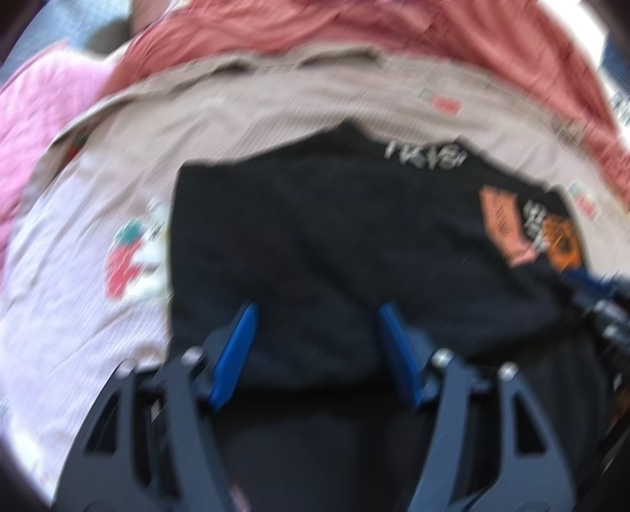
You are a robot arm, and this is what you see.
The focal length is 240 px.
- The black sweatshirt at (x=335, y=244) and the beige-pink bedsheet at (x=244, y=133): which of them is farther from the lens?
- the beige-pink bedsheet
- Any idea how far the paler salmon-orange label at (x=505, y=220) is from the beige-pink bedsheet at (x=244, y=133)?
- 0.246 m
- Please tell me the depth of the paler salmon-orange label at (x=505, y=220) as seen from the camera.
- 0.151 m
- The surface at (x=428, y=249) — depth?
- 0.128 m
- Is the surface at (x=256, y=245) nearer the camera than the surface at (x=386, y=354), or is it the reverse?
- the surface at (x=386, y=354)
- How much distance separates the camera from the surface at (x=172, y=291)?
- 0.119 m
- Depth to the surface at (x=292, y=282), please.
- 0.113 m
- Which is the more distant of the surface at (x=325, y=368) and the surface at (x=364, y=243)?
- the surface at (x=364, y=243)
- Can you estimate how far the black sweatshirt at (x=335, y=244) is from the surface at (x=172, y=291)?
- 0.094 m
